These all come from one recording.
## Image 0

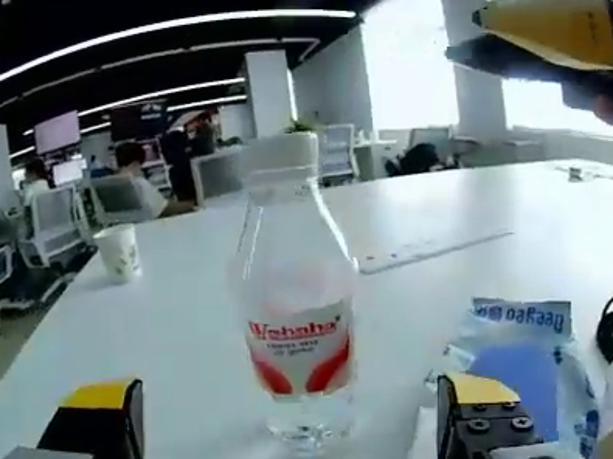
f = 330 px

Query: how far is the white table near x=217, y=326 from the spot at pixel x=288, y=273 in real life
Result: Roughly 231 millimetres
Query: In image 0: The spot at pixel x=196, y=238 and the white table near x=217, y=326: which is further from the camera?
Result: The spot at pixel x=196, y=238
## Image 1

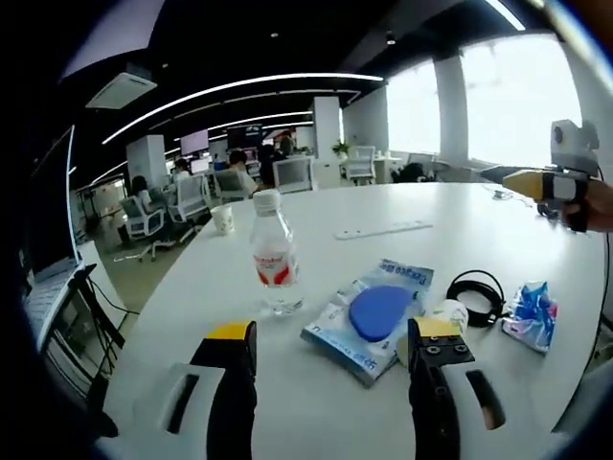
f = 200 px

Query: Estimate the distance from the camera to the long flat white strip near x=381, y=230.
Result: Roughly 533 millimetres
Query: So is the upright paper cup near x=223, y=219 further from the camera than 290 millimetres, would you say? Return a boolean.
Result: True
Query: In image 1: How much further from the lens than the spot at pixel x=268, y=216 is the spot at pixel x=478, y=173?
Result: Roughly 1575 millimetres
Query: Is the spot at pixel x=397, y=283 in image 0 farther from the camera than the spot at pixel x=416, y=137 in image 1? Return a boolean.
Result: False
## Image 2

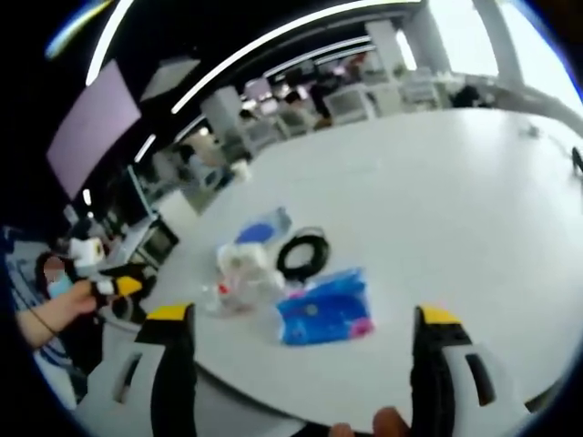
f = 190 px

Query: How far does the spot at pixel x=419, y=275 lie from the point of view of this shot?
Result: Roughly 239 millimetres
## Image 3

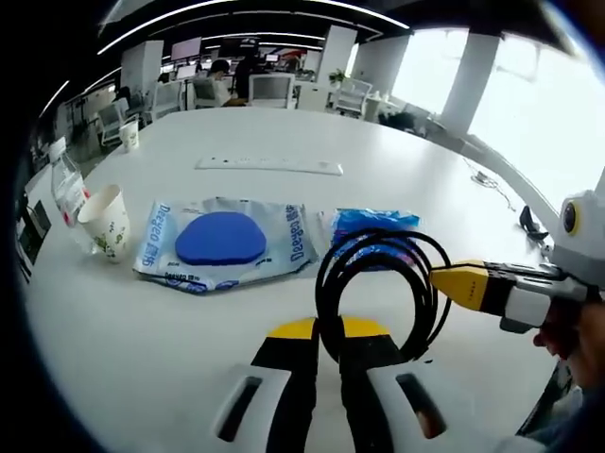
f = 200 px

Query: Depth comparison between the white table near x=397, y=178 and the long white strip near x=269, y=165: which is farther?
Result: The white table
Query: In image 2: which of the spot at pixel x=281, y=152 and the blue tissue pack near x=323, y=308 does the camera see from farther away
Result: The spot at pixel x=281, y=152
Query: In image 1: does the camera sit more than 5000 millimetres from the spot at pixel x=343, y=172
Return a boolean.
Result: False
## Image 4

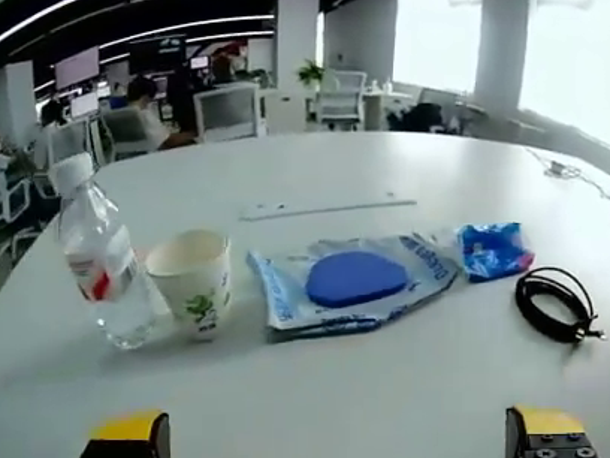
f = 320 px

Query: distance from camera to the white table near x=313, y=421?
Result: Roughly 195 millimetres
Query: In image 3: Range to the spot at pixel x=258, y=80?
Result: Roughly 1458 millimetres
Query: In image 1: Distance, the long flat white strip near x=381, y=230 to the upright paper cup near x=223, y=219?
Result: Roughly 466 millimetres
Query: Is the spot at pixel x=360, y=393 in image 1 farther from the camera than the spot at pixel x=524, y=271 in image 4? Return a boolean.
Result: False
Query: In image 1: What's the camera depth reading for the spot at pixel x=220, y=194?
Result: Roughly 2328 millimetres
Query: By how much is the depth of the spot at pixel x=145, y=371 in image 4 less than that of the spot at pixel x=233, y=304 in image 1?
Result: 69 millimetres
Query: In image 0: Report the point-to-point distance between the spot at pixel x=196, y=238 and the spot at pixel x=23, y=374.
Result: Roughly 455 millimetres
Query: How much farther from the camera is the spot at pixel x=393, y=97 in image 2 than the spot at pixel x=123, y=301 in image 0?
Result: 1862 millimetres
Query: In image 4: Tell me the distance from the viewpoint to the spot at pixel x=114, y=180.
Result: Roughly 740 millimetres
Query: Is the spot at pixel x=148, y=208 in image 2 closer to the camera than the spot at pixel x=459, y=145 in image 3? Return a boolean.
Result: True
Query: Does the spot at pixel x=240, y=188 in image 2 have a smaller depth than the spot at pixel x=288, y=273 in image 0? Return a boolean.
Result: False
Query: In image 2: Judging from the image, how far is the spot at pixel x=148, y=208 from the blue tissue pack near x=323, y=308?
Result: Roughly 745 millimetres
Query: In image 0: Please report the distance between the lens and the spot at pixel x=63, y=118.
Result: Roughly 2382 millimetres
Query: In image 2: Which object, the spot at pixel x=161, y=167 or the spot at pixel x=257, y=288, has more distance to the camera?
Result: The spot at pixel x=161, y=167
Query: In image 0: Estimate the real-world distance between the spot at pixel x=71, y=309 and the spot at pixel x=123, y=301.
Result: Roughly 91 millimetres
